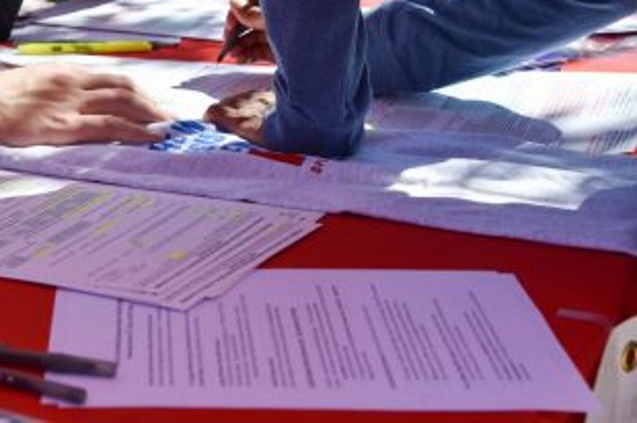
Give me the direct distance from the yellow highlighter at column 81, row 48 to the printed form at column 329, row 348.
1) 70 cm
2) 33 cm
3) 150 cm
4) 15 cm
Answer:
1
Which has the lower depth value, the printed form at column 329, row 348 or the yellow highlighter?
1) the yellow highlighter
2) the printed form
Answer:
2
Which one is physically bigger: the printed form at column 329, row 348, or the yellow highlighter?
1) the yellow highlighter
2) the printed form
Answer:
2
